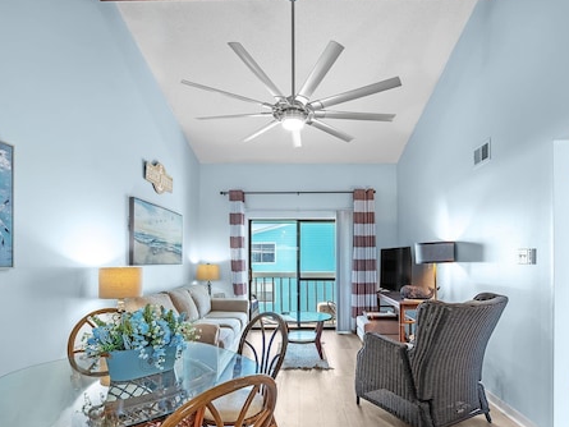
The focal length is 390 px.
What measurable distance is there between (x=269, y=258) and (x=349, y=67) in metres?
3.66

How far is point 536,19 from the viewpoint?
2.82 metres

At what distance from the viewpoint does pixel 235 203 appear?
6.43 metres

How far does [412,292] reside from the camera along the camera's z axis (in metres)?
4.47

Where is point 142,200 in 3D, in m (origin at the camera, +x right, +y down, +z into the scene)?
(-1.54, -0.14, 4.25)

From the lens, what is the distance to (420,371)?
8.26 ft

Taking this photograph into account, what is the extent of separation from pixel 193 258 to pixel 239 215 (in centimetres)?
103

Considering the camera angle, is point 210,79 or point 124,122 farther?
point 210,79

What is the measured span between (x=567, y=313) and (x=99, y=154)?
377cm

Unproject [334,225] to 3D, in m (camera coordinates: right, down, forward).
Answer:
(0.88, 0.22, 6.70)

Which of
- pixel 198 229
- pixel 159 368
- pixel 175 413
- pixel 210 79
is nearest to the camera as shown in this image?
pixel 175 413

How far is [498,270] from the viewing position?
3272 millimetres

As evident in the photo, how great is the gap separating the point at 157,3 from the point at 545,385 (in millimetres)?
4564

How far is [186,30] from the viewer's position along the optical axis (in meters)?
4.10

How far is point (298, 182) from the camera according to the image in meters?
6.60

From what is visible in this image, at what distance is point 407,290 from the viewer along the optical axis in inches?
179

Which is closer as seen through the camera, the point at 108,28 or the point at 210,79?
the point at 108,28

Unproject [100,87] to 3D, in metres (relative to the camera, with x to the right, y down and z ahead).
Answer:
(-1.58, -1.08, 3.44)

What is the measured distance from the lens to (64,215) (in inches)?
113

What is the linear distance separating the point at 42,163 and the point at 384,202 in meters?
5.14

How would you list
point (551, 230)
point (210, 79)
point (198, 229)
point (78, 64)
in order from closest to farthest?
1. point (551, 230)
2. point (78, 64)
3. point (210, 79)
4. point (198, 229)

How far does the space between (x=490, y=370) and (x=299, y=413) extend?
1.74 meters
